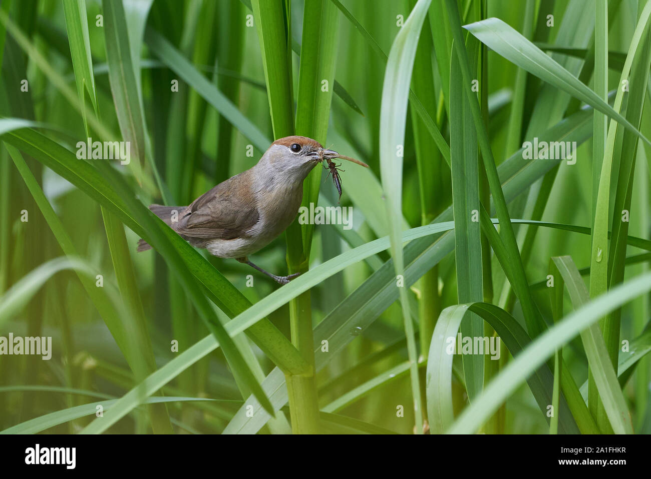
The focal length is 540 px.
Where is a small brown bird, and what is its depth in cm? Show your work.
Pixel: (249, 204)
Endpoints: (138, 249), (331, 149)
Size in the image = sqrt((331 - 138)^2 + (249 - 149)^2) = 217 px
Actual size: about 13.8 cm
Depth = focal length * actual size / size in the image = 540 * 13.8 / 217 = 34.3 cm
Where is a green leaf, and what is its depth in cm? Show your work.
Pixel: (465, 216)
Endpoints: (455, 57), (473, 398)
Size in the image = sqrt((473 - 455)^2 + (398 - 57)^2) = 341 px
Actual size: about 18.1 cm
Depth = focal length * actual size / size in the image = 540 * 18.1 / 341 = 28.7 cm
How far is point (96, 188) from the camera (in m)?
0.25
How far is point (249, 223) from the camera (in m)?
0.34
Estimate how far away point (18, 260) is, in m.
0.38
